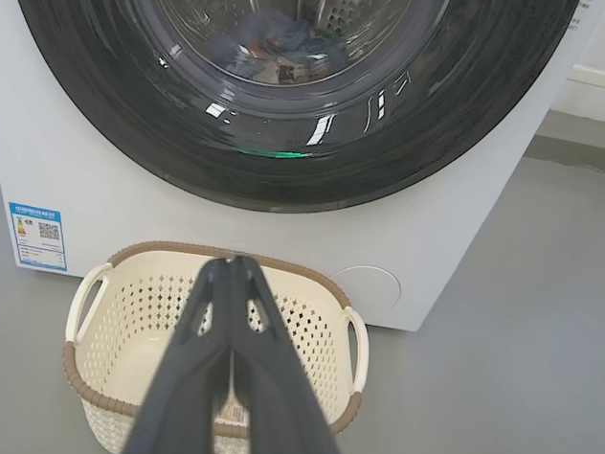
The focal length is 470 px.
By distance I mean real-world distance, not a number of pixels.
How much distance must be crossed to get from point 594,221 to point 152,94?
3.622 feet

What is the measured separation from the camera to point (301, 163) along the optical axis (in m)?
0.464

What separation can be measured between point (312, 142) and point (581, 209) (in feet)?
3.232

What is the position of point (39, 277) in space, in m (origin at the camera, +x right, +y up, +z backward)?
(-0.365, -0.072, -0.617)

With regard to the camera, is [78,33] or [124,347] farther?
[124,347]

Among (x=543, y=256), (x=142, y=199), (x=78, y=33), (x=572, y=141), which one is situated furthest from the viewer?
(x=572, y=141)

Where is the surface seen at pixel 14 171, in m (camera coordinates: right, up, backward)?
(-0.332, 0.062, -0.501)

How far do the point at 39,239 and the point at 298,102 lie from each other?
1.224 feet

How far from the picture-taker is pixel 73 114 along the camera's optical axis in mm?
456

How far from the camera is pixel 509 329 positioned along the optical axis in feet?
2.558

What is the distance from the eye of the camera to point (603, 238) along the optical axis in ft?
3.641

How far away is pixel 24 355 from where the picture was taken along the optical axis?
52.7cm

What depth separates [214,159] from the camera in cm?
46.0

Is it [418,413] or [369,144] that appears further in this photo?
[418,413]

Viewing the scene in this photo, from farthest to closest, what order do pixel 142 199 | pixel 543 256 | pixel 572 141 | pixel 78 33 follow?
pixel 572 141 → pixel 543 256 → pixel 142 199 → pixel 78 33

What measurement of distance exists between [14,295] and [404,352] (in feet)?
1.743

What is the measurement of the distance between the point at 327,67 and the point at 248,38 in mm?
84

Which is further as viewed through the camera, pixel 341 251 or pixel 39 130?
pixel 341 251

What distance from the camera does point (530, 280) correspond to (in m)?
0.901

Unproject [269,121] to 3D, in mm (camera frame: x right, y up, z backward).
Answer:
(-34, 105, -464)

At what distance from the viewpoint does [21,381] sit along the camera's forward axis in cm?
50.1

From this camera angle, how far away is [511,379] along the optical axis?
0.694 metres

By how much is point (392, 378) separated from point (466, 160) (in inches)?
11.81
